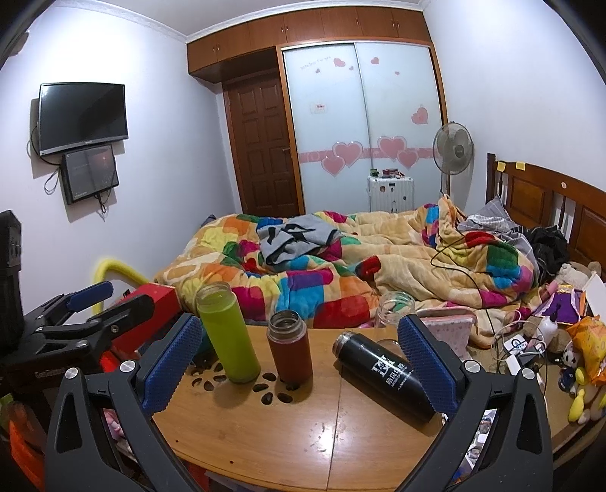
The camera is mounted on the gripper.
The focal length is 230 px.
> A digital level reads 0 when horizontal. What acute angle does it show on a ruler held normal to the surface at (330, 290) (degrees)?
~63°.
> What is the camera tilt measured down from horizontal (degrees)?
~22°.
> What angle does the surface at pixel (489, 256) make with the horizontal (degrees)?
~72°.
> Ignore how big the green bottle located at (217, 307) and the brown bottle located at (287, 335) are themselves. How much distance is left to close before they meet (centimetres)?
~3.6cm.
